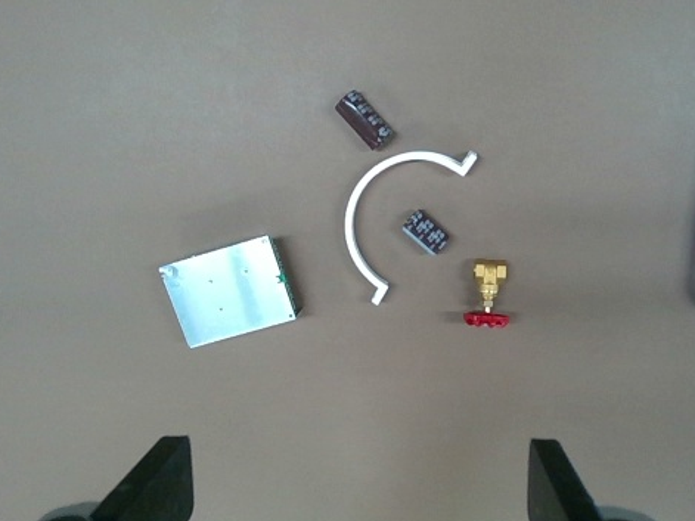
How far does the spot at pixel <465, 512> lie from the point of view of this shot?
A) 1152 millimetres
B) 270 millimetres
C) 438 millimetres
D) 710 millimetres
D
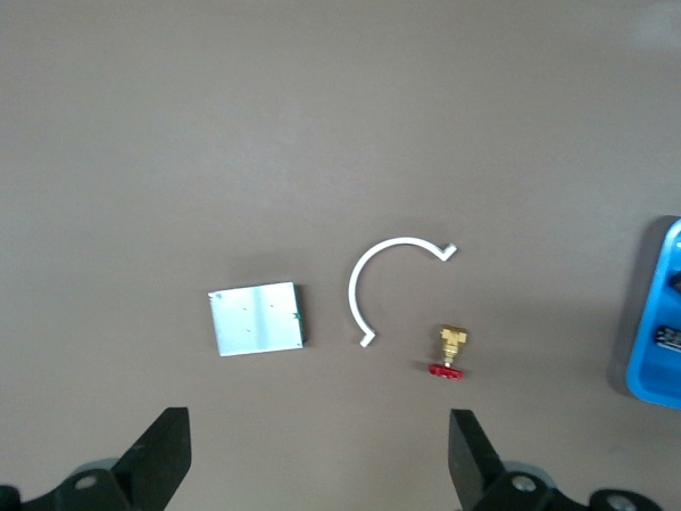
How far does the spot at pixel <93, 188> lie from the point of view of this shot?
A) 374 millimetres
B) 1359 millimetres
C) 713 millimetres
C
